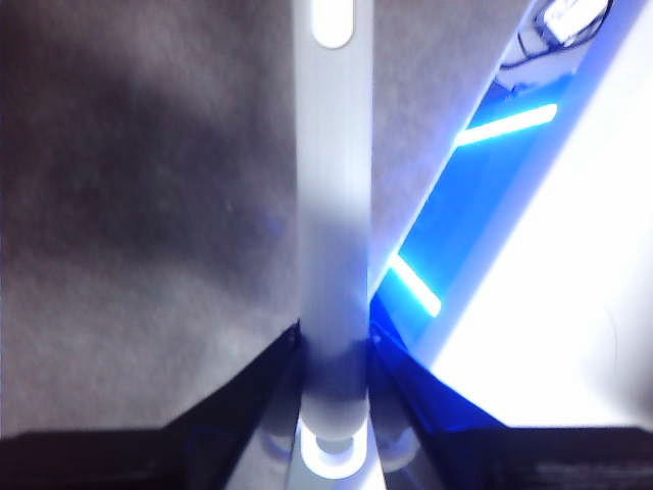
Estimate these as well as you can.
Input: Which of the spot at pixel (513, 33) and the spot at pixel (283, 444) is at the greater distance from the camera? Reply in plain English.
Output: The spot at pixel (513, 33) is deeper.
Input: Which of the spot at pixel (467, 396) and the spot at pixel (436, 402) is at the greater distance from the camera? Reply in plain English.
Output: The spot at pixel (467, 396) is deeper.
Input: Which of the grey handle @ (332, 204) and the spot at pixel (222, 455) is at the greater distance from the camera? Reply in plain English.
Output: The grey handle @ (332, 204) is deeper.
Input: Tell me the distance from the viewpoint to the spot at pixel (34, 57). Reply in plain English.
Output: 153 mm or so.
